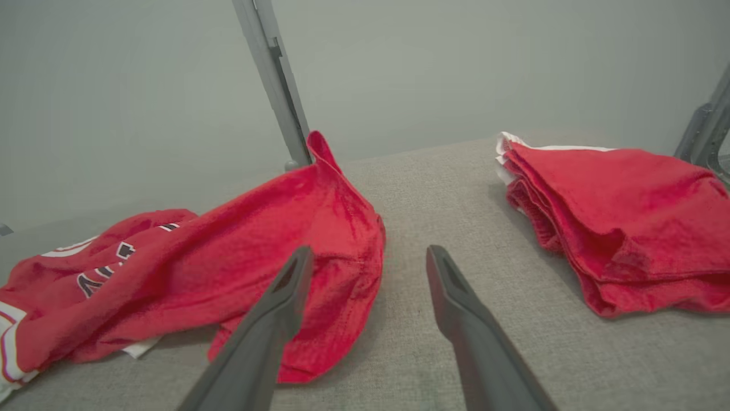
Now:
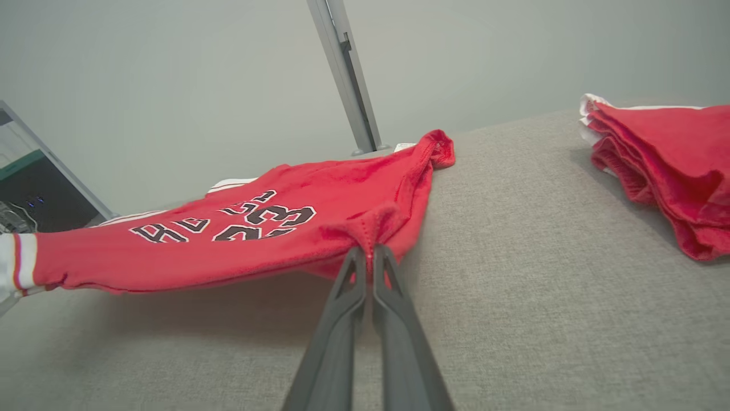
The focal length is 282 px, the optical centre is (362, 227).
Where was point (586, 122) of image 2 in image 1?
[501, 161]
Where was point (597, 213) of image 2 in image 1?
[509, 259]
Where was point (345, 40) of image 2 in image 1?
[275, 45]
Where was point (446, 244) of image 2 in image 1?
hidden
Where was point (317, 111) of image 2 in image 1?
[246, 117]
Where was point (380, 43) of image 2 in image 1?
[313, 53]
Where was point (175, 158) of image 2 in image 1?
[75, 162]
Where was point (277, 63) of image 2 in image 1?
[198, 62]
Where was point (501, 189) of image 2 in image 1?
[419, 226]
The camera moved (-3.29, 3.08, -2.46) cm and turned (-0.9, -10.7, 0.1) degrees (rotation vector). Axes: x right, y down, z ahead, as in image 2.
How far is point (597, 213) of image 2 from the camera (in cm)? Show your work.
In image 1: (509, 259)
Lens distortion: small
Corrected for the turn = (509, 259) rotated by (0.9, 10.7, -0.1) degrees = (584, 258)
Parallax in y = 258 - 213 = 45 px
Pixels from centre = 258 - 227 = 31 px
Depth = (focal length · move down - pixels from centre · move ahead) / parallax = (282 · 3.08 - 31 · (-2.46)) / 45 = (868.56 - (-76.26)) / 45 = 944.82 / 45 = 21.0 cm
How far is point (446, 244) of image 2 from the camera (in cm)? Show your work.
In image 1: hidden, so can't triangulate
Depth by eye ≈ 22.7 cm
